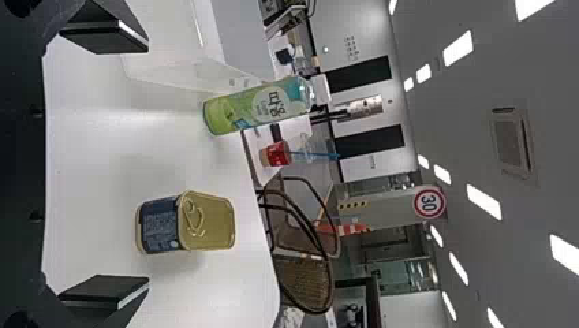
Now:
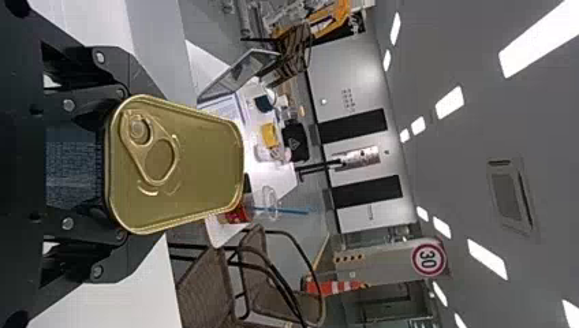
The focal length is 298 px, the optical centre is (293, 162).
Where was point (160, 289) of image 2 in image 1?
[252, 207]
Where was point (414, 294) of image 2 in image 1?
[411, 237]
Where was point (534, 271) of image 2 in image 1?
[527, 211]
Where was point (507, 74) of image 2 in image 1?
[520, 16]
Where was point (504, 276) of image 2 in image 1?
[499, 217]
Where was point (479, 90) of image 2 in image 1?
[490, 36]
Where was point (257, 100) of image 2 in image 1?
[278, 54]
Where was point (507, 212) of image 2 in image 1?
[507, 158]
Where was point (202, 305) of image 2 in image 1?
hidden
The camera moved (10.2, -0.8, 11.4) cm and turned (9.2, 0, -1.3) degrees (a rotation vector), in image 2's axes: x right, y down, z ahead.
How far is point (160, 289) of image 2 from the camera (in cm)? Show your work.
Same point in image 1: (252, 207)
Lens distortion: small
Without the rotation = (252, 207) rotated by (-9.2, 0, 1.3) degrees = (249, 257)
Shift in x = 249 - 160 = 89 px
Pixels from centre = 249 - 293 = -44 px
Depth = (focal length * move right - pixels from centre * move ahead) / shift = (298 * 10.2 - (-44) * 11.4) / 89 = (3039.6 - (-501.6)) / 89 = 3541.2 / 89 = 39.8 cm
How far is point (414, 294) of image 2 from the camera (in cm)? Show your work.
Same point in image 1: (411, 237)
Lens distortion: small
Without the rotation = (411, 237) rotated by (-9.2, 0, 1.3) degrees = (415, 293)
Shift in x = 415 - 414 = 1 px, too small to triangulate
Depth ~ 817.4 cm
